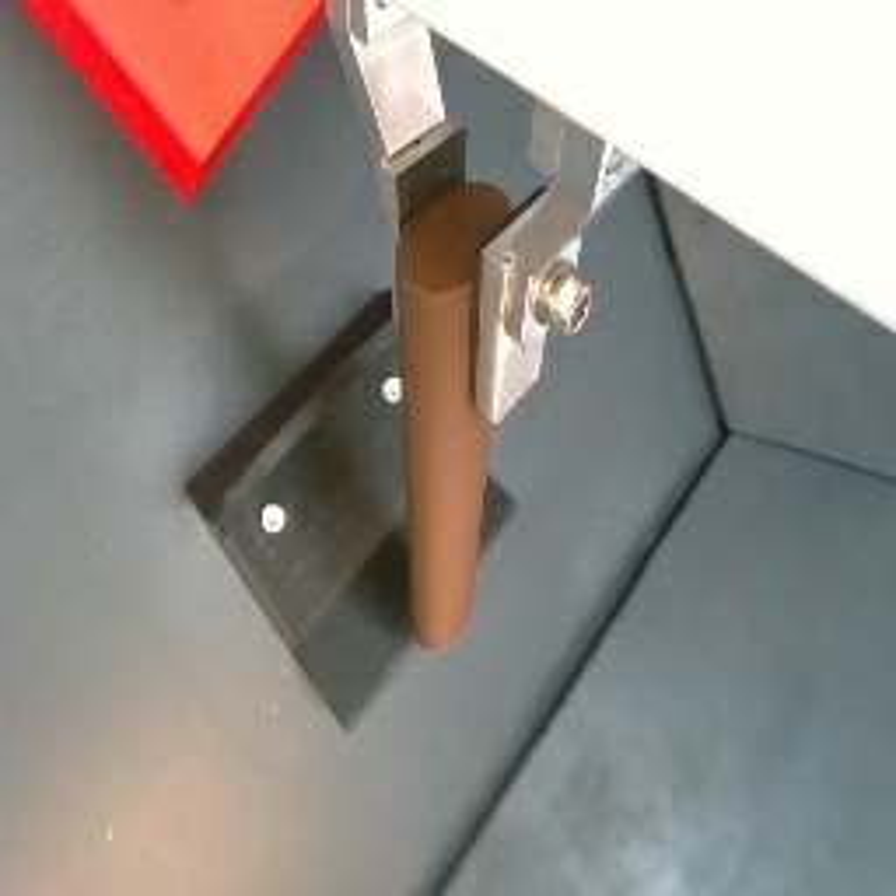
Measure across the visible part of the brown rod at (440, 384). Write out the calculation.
Physical size ≈ 15.5 cm
Opposite edges: (420, 637), (457, 187)
Size in pixels = √((457 - 420)² + (637 - 187)²) = 452 px
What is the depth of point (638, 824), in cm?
32.5
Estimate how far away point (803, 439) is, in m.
0.418
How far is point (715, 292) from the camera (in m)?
0.392
